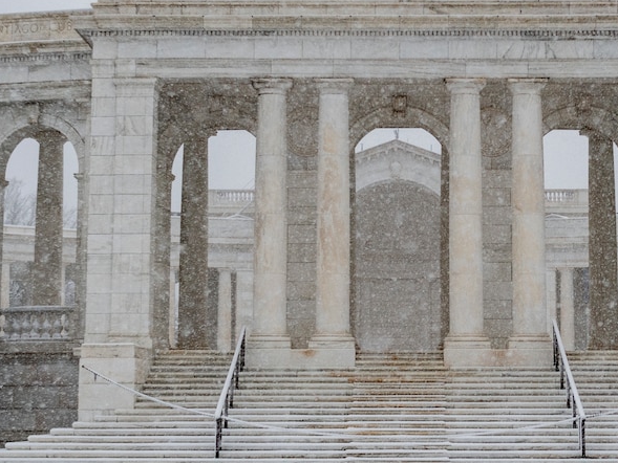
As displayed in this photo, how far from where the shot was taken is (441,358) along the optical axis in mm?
31764

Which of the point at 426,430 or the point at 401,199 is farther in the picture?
the point at 401,199

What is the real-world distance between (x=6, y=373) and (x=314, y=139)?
1059 centimetres

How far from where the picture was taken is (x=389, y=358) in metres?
31.4

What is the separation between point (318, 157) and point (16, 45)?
10435mm

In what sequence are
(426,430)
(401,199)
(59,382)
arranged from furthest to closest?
(401,199) → (59,382) → (426,430)

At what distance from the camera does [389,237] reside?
2039 inches

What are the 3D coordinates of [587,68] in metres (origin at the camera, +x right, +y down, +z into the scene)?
(6.70, -3.93, 30.81)

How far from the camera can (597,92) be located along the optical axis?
34979 mm

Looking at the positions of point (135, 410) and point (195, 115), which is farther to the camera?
point (195, 115)

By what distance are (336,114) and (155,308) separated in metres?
8.18

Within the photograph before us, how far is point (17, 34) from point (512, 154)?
1510 cm

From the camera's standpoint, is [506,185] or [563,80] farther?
[506,185]

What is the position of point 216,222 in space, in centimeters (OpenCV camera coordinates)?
(-376, -37, 5341)

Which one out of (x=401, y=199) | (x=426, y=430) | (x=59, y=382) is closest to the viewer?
(x=426, y=430)

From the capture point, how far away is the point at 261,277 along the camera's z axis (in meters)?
31.2

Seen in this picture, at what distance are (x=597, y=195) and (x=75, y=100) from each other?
1546 centimetres

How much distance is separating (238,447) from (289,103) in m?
12.9

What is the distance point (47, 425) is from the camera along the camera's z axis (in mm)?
35611

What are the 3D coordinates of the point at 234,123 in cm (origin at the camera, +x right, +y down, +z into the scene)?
(-219, -320, 3840)

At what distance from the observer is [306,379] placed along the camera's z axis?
1177 inches

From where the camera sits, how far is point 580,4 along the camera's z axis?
3051 cm

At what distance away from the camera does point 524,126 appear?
31154 mm
